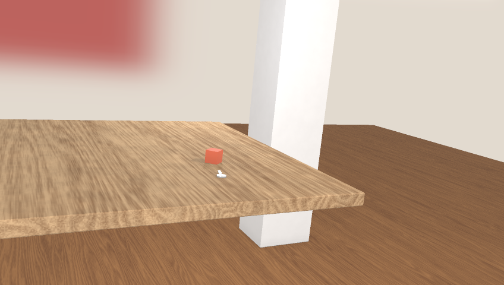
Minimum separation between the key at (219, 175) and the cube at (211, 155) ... 55 millimeters
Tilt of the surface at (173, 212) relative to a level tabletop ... 90 degrees
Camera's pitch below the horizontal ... 12 degrees
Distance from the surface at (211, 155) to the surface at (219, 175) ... 107 millimeters
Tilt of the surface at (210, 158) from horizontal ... 90 degrees
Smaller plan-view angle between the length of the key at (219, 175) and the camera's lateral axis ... 79 degrees
